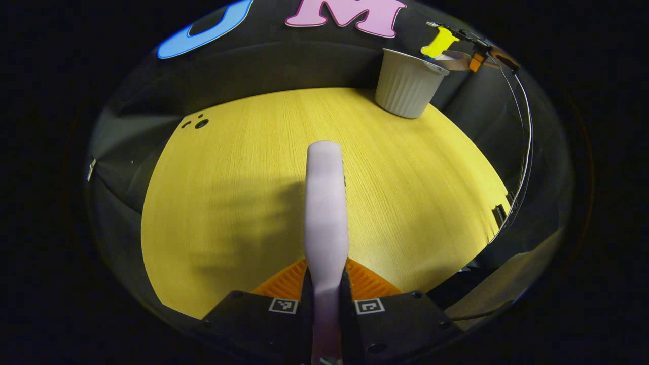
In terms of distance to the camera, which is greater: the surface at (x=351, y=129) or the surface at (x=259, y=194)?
the surface at (x=351, y=129)
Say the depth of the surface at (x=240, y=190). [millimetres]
265 millimeters
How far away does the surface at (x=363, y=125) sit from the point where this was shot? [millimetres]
393 millimeters
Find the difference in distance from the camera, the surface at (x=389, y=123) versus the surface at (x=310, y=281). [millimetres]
313 millimeters
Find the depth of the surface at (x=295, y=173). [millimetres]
292 millimeters
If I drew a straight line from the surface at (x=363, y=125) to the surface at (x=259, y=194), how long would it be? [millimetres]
319 millimeters
